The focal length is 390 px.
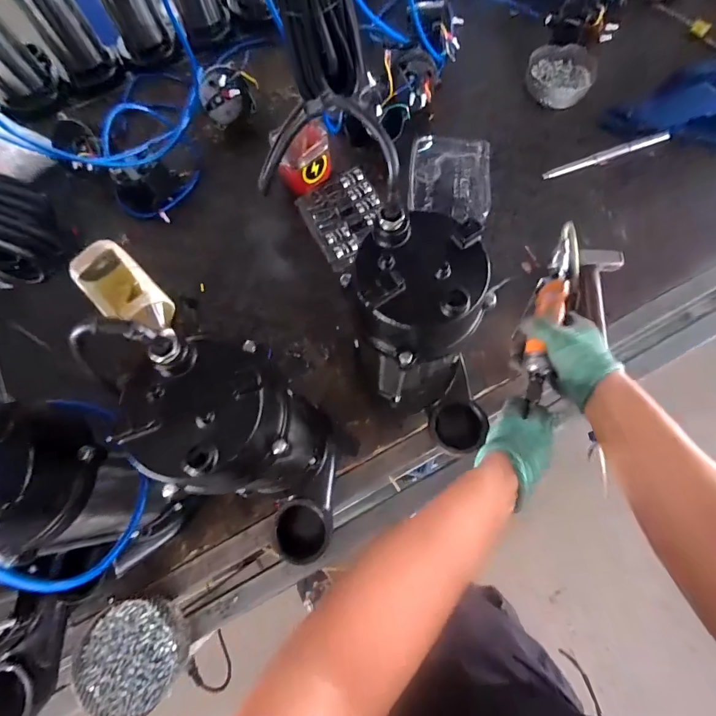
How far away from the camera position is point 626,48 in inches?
30.50

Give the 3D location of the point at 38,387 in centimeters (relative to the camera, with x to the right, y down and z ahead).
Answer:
(-58.4, 5.4, 72.2)

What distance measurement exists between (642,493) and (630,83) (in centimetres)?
79.8

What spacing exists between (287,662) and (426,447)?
1.237 feet

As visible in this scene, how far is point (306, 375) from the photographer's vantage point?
65.6 centimetres

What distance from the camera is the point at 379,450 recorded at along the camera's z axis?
0.607 m

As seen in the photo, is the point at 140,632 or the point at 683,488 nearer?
the point at 683,488

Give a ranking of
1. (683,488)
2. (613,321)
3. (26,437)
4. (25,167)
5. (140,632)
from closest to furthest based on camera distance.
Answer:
(26,437)
(683,488)
(140,632)
(613,321)
(25,167)

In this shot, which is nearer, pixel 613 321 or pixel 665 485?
pixel 665 485

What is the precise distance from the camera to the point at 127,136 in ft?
2.598

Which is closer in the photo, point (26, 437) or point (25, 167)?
point (26, 437)

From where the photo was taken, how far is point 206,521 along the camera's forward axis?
59.9 cm

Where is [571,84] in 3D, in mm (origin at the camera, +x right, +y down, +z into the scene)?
(428, -549, 791)

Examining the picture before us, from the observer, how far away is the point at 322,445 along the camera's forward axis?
526mm

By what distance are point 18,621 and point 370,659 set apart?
476mm

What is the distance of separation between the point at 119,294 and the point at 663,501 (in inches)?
31.73

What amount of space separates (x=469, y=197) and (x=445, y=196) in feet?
0.138

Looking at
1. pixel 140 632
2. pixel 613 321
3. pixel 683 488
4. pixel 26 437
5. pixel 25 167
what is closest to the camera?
pixel 26 437

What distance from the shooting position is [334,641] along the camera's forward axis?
0.275 meters

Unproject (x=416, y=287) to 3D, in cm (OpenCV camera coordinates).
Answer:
(5.1, -6.2, 34.5)

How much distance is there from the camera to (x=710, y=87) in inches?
29.23

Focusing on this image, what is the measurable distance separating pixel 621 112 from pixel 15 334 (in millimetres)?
1211

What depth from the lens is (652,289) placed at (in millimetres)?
647
